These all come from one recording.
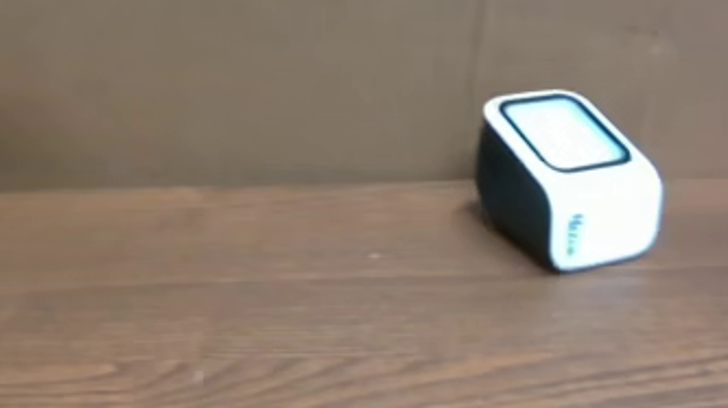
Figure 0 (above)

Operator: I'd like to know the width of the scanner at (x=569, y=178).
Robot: roughly 12.5 cm
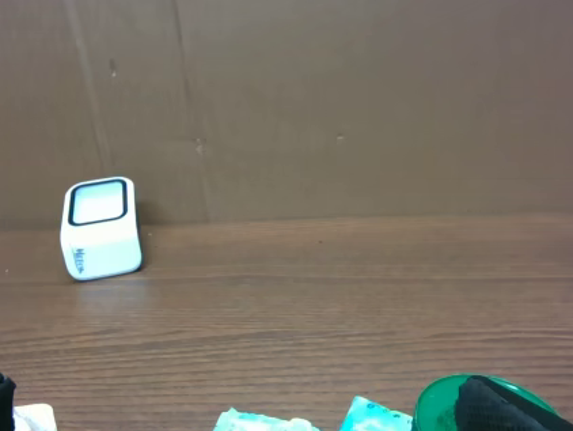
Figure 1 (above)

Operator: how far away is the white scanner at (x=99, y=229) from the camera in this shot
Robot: roughly 51.8 cm
